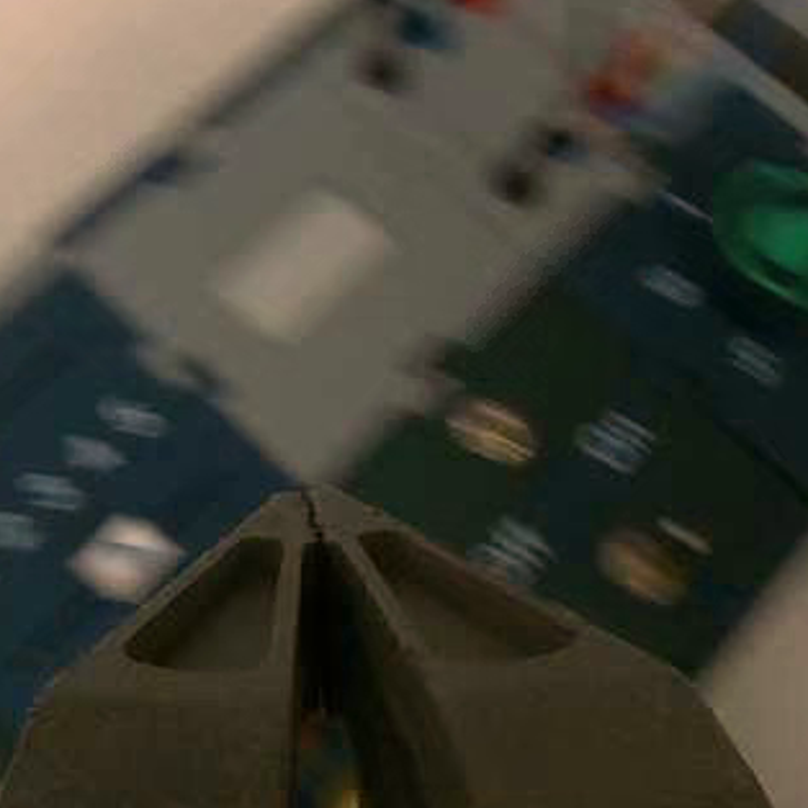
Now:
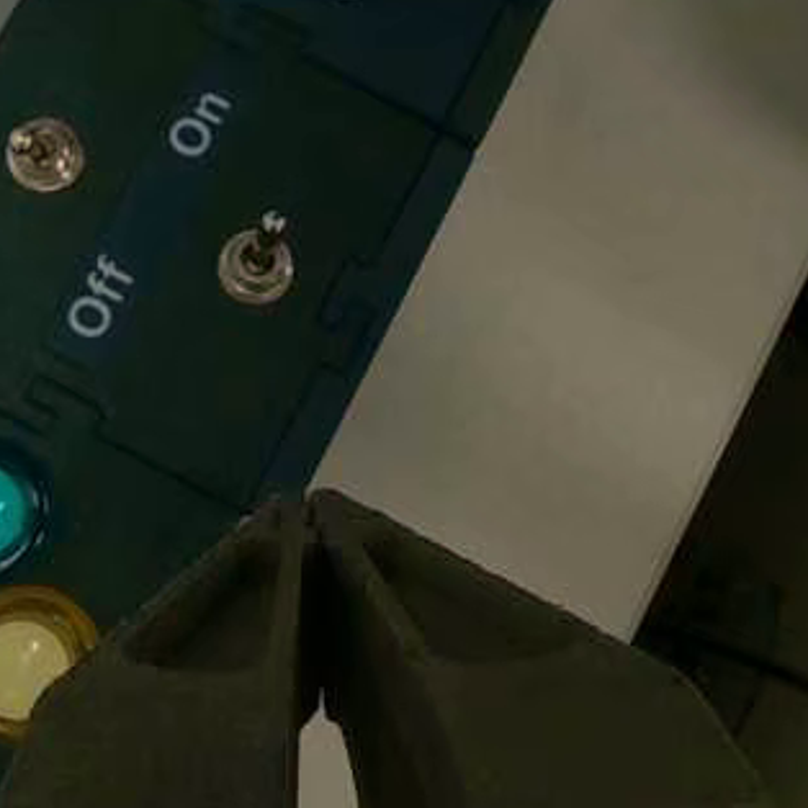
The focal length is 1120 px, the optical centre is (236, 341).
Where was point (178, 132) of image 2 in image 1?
[592, 440]
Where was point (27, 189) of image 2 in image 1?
[472, 453]
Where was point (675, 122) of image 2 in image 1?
out of view
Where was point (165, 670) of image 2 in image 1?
on the gripper
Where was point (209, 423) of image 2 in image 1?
hidden
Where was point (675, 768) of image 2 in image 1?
on the gripper
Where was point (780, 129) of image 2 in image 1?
out of view
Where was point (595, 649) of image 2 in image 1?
on the gripper
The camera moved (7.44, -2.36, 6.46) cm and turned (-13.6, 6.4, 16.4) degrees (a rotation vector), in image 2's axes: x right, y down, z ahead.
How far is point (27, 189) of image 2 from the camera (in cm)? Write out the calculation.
Match in image 1: (472, 453)
Lens distortion: small
With the camera's turn undone = (472, 453) rotated by (13.6, -6.4, -16.4) degrees = (331, 136)
Disparity in x = 331 - 27 = 304 px
Pixels from centre = 331 - 236 = 95 px
Depth = (focal length × move right - pixels from centre × move ahead) / disparity = (1120 × 7.44 - 95 × 6.46) / 304 = (8332.8 - 613.7) / 304 = 7719.1 / 304 = 25.4 cm
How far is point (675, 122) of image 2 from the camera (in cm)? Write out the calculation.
Match in image 1: out of view, so can't triangulate
Depth by eye ≈ 36.2 cm
